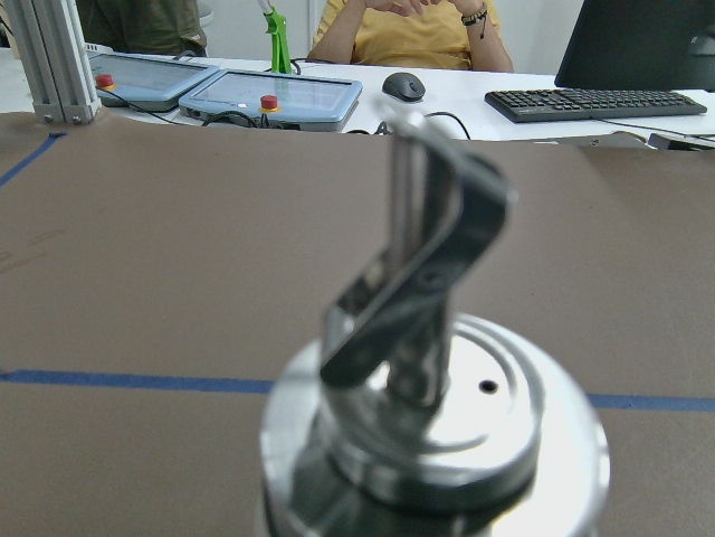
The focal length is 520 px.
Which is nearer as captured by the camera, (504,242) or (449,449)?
(449,449)

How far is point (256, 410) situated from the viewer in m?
0.295

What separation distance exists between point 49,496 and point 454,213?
0.247 m

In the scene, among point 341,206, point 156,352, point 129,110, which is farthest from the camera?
point 129,110

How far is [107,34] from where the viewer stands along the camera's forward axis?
4.931 ft

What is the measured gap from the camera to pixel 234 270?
401mm

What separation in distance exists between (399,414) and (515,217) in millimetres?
381

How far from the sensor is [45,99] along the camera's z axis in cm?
58.2

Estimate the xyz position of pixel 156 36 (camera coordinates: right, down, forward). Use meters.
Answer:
(-0.589, -0.672, 1.505)

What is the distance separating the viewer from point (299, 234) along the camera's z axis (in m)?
0.447

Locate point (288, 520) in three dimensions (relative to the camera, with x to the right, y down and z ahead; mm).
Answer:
(-19, 68, 138)

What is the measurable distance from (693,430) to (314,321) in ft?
0.785

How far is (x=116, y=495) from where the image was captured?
25.0 centimetres

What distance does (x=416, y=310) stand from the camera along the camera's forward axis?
0.419 ft

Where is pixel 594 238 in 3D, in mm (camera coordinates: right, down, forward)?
(212, -25, 464)

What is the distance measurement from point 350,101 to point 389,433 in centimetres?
87.2

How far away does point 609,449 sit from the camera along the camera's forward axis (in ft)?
0.936

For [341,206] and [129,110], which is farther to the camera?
[129,110]

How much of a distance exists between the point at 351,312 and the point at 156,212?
0.369 metres

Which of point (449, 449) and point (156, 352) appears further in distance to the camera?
point (156, 352)

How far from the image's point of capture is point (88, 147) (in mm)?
566

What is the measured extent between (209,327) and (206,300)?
29 millimetres

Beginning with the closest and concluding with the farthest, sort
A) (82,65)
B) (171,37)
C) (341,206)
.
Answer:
(341,206) → (82,65) → (171,37)
